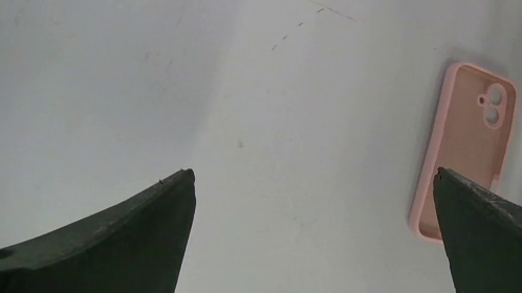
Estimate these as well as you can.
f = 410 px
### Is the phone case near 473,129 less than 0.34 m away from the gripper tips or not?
Yes

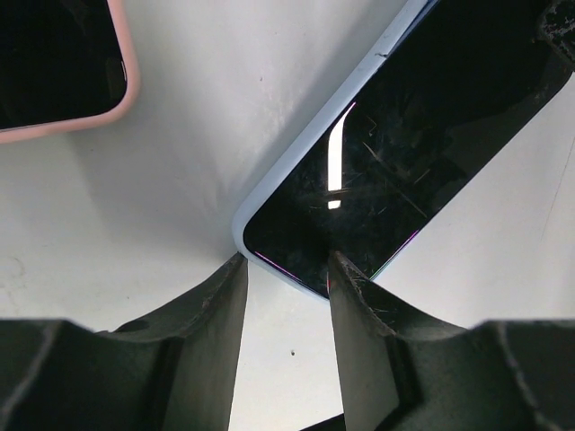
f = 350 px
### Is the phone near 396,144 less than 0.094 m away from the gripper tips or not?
Yes

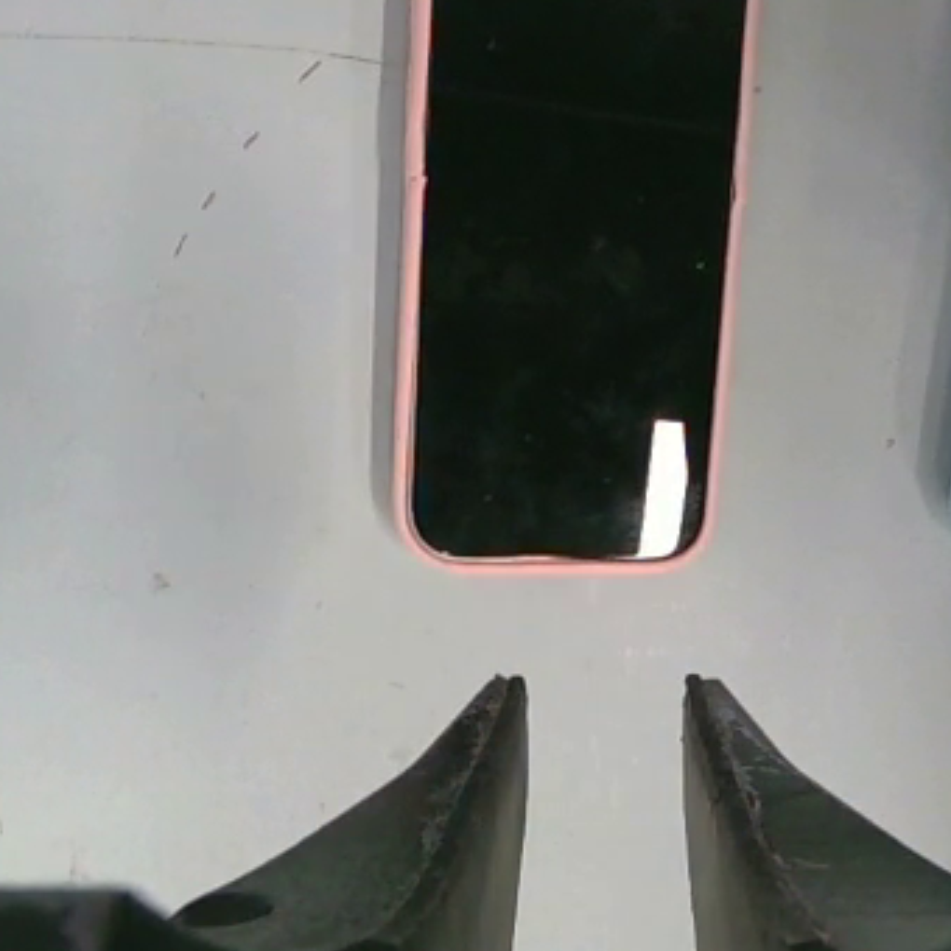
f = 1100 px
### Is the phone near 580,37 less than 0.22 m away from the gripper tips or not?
Yes

